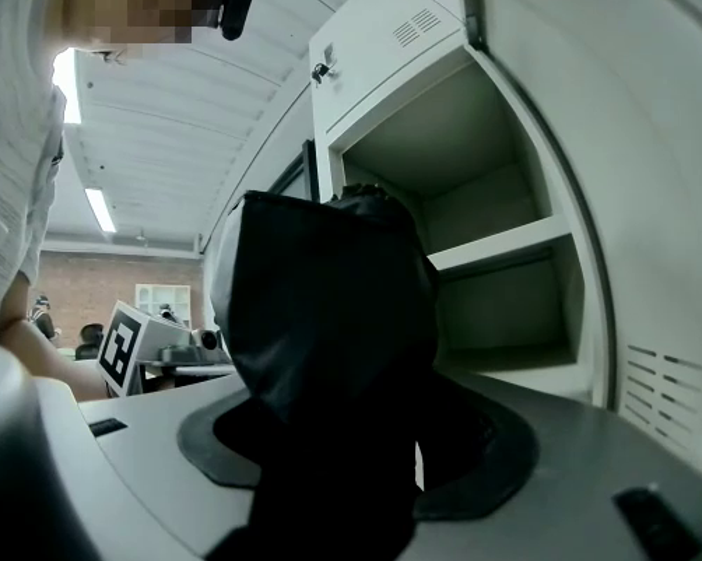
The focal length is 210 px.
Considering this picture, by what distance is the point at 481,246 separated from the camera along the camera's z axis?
186 millimetres

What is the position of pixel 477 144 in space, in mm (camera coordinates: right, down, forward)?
(224, -237, 292)

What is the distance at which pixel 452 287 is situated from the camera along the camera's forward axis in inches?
19.69

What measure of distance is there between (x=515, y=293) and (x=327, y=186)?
435 millimetres

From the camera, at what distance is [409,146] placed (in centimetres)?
29.3

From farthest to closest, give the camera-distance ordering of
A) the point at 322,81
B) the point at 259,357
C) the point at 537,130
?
the point at 322,81
the point at 537,130
the point at 259,357

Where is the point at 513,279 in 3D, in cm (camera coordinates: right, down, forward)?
(35.1, 0.4, 38.8)

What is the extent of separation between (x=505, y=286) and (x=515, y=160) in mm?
273

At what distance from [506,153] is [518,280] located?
0.873ft

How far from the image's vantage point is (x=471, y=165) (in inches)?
14.20

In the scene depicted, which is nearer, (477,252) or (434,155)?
(477,252)

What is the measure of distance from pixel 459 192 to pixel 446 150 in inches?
6.83

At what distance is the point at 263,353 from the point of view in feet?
0.214

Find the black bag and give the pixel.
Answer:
(322, 319)

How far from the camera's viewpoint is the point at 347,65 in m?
0.243

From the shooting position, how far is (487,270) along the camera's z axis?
432mm

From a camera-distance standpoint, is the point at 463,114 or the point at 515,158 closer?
the point at 463,114

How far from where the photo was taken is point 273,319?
0.215 ft
